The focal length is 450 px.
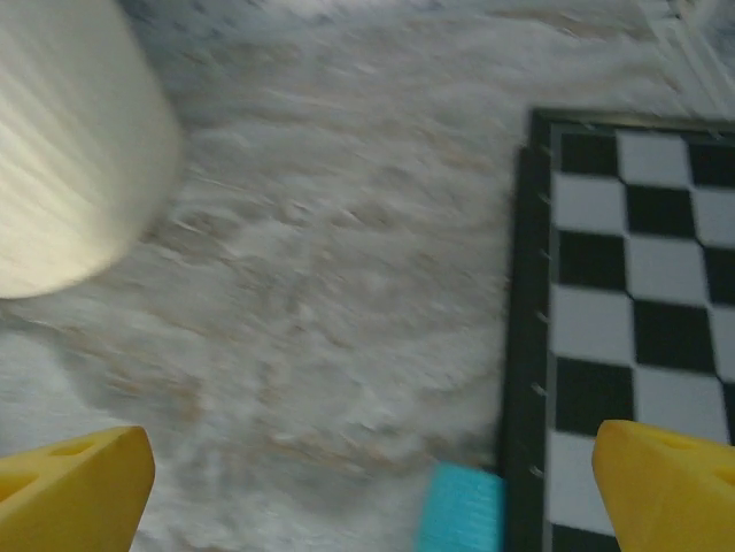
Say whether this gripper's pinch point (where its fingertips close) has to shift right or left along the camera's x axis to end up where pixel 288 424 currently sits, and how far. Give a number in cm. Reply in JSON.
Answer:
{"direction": "left", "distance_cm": 4.9}

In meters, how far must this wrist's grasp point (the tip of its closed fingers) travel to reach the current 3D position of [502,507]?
0.149

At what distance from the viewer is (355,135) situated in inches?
14.57

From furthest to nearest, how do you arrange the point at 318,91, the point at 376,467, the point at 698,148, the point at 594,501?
the point at 318,91, the point at 698,148, the point at 376,467, the point at 594,501

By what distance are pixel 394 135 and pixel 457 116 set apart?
0.055 metres

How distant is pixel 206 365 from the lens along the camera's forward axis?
292 mm

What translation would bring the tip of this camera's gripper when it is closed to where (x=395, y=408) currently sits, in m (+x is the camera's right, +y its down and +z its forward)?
(0.015, 0.044, 0.175)

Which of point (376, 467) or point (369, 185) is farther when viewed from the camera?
point (369, 185)

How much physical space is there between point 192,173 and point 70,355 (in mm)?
164

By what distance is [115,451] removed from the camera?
82 mm

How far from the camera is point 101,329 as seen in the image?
310 mm

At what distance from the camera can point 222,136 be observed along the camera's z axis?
0.383m

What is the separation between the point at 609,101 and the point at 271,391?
0.344 m

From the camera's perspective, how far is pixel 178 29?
46.2 cm

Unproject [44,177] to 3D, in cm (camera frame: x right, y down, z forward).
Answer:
(-19.0, -5.8, 26.0)

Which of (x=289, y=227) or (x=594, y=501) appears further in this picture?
(x=289, y=227)

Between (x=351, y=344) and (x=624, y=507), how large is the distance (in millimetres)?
213

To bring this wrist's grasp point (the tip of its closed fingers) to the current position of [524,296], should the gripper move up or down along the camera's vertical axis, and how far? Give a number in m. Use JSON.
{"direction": "up", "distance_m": 0.024}

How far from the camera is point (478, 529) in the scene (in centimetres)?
20.0

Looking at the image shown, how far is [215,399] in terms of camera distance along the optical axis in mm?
281

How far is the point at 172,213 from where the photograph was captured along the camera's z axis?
13.78 inches

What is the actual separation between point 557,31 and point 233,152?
0.311 meters

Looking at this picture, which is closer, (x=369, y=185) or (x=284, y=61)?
(x=369, y=185)

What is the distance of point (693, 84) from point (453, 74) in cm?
19.6

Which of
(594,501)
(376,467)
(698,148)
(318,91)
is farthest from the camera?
(318,91)

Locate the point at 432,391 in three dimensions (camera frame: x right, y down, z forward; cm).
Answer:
(3.8, 6.9, 27.1)

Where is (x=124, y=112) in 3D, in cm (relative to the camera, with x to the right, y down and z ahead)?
(-16.6, -11.1, 30.1)
